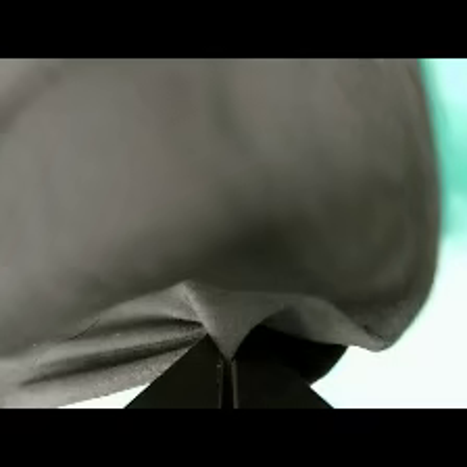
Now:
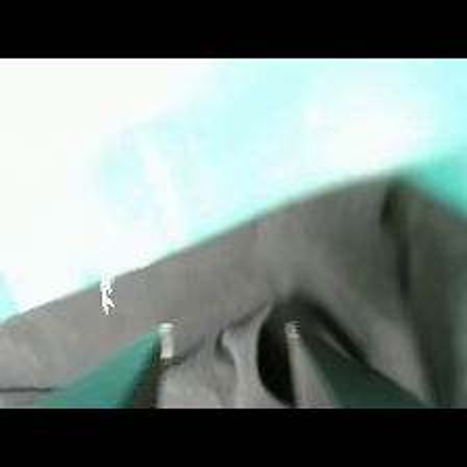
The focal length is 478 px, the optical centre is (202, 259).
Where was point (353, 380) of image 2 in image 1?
on the gripper
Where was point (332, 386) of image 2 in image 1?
on the gripper
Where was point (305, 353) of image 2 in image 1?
on the gripper
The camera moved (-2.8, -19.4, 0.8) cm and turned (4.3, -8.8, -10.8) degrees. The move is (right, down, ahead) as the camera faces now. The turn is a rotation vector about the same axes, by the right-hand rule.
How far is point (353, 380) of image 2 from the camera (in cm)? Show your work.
Match in image 1: it moves with the camera, so can't triangulate
Depth ≈ 13.8 cm
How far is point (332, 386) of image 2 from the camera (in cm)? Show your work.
Match in image 1: it moves with the camera, so can't triangulate
Depth ≈ 13.6 cm
